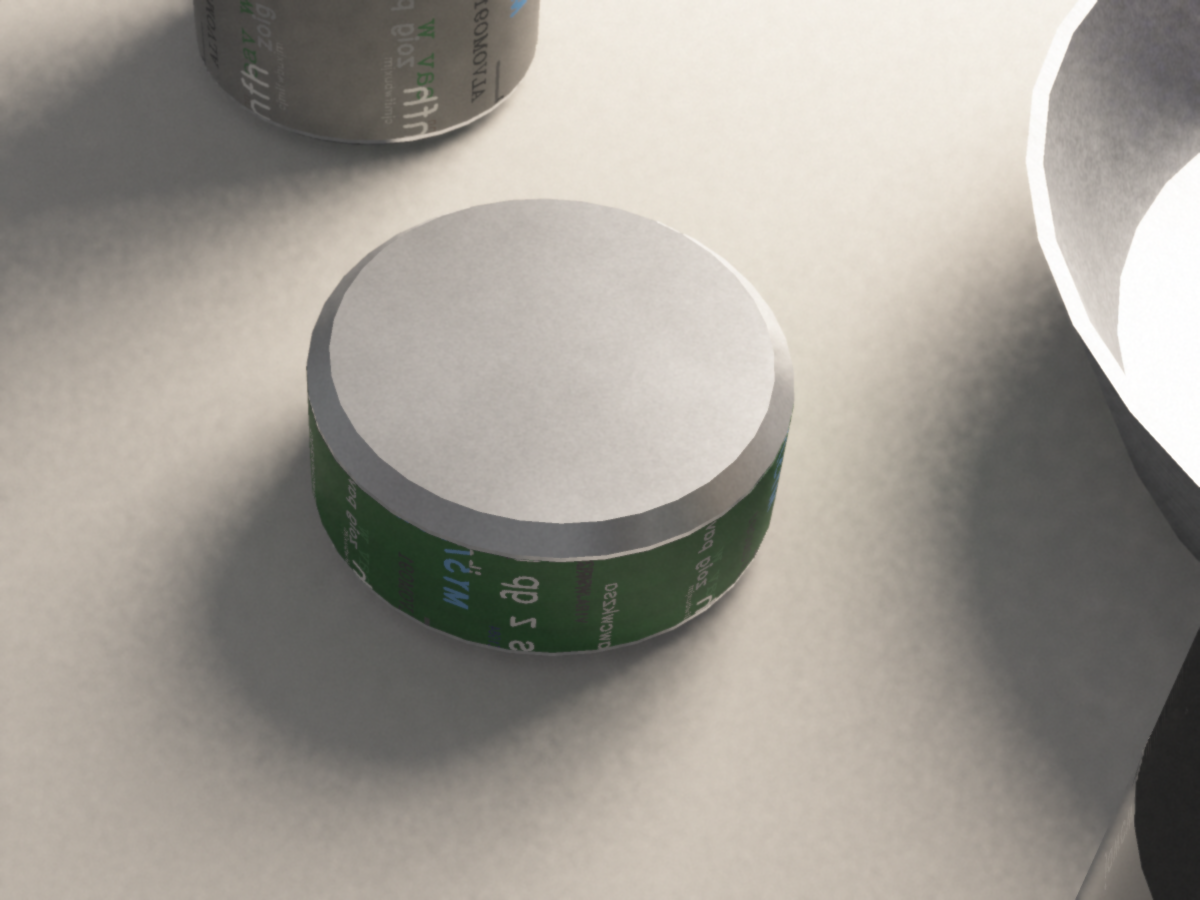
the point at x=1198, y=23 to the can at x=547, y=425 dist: 188 mm
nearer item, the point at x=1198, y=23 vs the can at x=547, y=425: The can at x=547, y=425
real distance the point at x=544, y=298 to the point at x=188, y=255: 89 mm
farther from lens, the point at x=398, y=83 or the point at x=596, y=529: The point at x=398, y=83
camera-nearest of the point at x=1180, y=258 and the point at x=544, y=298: The point at x=544, y=298
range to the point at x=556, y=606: 372 mm
